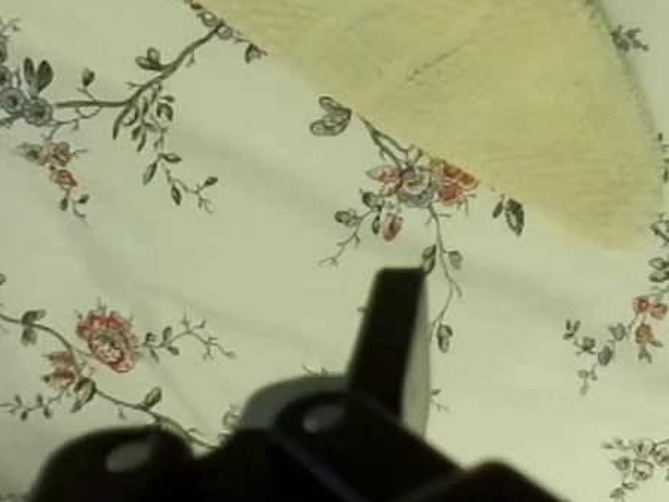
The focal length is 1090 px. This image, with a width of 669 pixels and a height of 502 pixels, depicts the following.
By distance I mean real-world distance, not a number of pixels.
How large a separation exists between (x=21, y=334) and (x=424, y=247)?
0.499 feet

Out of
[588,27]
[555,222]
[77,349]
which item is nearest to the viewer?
[588,27]

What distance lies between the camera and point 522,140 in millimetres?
347

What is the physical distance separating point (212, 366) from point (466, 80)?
16.3 cm

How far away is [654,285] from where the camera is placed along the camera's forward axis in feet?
1.283

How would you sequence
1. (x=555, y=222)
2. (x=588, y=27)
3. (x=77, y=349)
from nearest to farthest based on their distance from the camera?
(x=588, y=27), (x=555, y=222), (x=77, y=349)

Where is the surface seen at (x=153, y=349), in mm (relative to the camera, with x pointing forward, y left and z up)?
(429, 66, -36)

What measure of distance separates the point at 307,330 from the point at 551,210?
104 mm

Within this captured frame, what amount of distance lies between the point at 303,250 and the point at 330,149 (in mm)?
42

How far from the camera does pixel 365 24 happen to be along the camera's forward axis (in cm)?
31.5

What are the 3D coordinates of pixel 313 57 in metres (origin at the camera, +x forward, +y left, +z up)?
(0.342, 0.006, 0.061)

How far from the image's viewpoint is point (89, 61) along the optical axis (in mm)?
372

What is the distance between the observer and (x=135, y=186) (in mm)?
393

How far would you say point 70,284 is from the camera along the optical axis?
0.418 m

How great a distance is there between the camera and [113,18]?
1.192ft

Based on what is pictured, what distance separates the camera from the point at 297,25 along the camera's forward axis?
1.080 feet

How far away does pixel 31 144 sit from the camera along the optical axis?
0.388 metres

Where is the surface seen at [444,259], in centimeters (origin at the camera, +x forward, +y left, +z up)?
(39.6, -4.0, -0.3)

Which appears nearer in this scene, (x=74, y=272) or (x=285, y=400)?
(x=285, y=400)

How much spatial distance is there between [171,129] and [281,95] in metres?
0.039

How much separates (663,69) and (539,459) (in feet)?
0.567

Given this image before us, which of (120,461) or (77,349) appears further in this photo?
(77,349)
